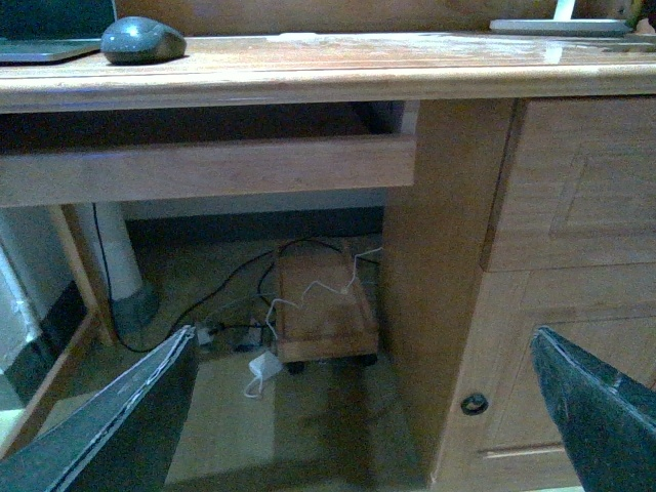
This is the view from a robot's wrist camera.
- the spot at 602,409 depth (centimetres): 8
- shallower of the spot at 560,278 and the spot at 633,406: spot at 633,406
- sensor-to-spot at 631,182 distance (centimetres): 42
